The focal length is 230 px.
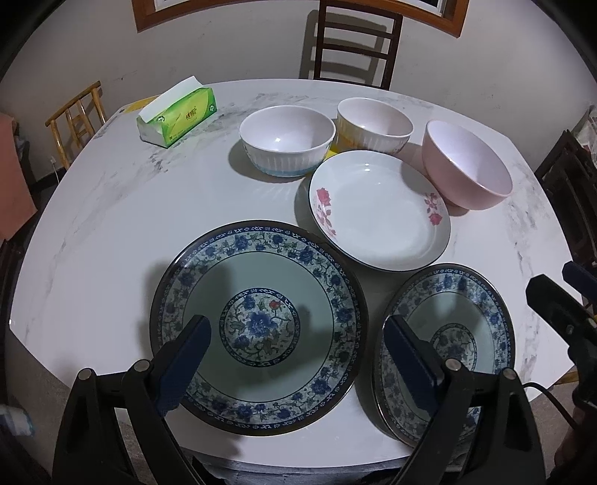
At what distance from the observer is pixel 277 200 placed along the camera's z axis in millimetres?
268

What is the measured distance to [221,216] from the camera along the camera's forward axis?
0.841ft

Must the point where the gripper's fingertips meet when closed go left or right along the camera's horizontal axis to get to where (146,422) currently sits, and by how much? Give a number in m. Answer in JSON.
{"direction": "left", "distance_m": 0.040}

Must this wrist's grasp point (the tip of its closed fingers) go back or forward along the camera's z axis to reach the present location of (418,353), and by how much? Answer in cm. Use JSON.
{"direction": "back", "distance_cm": 5.9}

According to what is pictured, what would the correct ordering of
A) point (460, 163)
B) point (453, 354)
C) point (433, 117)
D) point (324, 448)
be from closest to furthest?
point (324, 448) → point (453, 354) → point (460, 163) → point (433, 117)

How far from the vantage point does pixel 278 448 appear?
0.149 m

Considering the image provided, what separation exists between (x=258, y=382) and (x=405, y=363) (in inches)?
5.46

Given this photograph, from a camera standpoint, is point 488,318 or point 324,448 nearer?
point 324,448

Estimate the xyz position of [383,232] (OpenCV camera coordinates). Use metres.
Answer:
(0.098, -0.025, 0.251)

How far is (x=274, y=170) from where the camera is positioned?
25.0cm

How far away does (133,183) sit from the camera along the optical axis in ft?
0.943

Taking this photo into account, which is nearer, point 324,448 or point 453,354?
point 324,448

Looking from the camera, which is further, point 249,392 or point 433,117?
point 433,117

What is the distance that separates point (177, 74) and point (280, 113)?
103.1cm

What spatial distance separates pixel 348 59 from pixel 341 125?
0.915 meters

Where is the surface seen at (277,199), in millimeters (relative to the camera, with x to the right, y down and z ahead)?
(-24, -64, 269)

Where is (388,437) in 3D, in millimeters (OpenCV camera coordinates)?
(86, 173, 152)

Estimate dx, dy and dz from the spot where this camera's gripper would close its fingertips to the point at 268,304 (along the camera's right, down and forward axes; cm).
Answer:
(-2.7, 1.2, 7.6)

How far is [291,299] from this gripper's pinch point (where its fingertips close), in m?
0.079

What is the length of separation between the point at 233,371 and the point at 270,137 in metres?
0.288

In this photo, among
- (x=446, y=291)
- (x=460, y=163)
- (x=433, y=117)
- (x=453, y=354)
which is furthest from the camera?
(x=433, y=117)

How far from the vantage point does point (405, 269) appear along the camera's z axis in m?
0.200

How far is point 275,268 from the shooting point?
22.1 cm

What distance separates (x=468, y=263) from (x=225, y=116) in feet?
1.530

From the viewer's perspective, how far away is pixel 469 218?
0.271 m

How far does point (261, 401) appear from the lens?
0.533ft

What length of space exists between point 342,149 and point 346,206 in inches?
4.52
